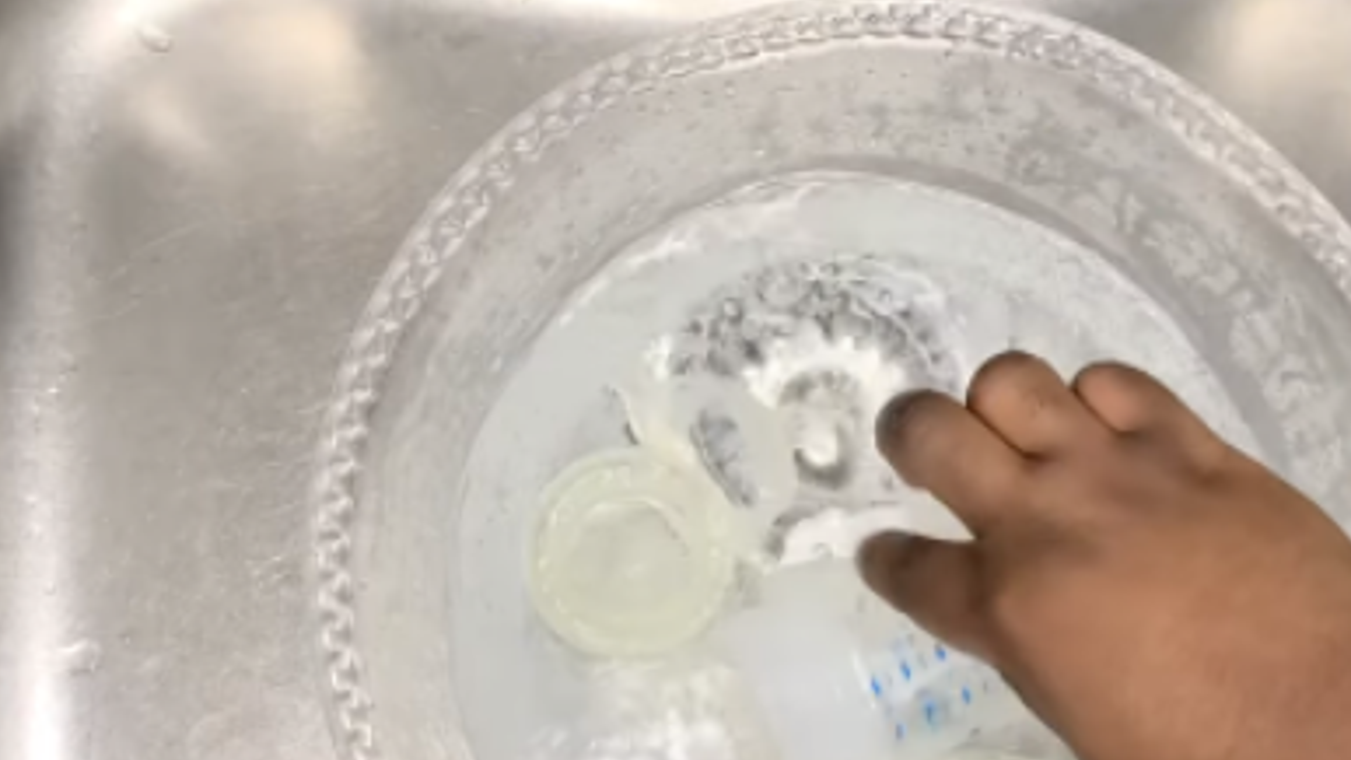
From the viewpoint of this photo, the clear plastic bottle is 0.692 meters away.
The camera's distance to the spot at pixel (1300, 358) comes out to 0.686 meters.
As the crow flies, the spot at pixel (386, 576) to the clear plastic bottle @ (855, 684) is 0.124 meters.
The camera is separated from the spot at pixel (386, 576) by 0.665 meters.
